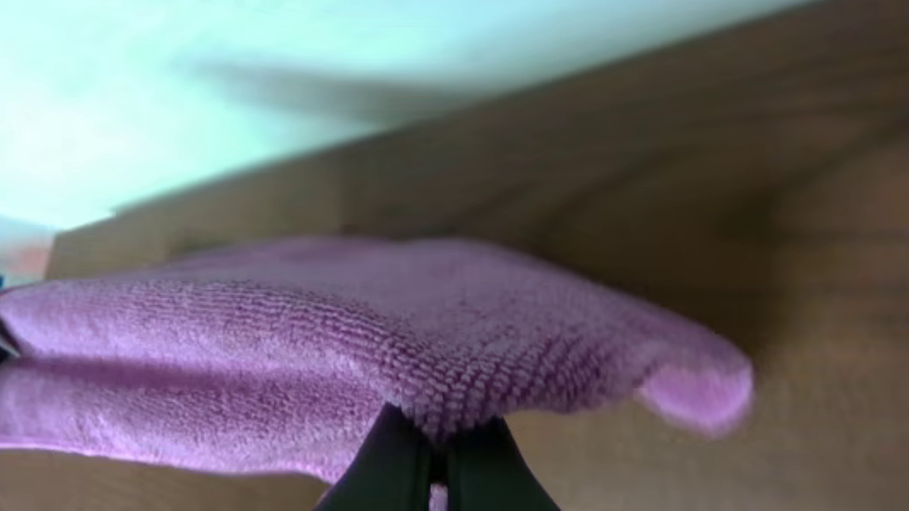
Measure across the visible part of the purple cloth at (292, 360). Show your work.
Actual size: about 30.8 cm
Edges: (12, 360), (746, 360)
Size in the image = 746 - 12 = 734 px
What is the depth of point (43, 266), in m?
0.985
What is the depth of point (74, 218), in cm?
77.6
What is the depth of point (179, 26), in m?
0.379
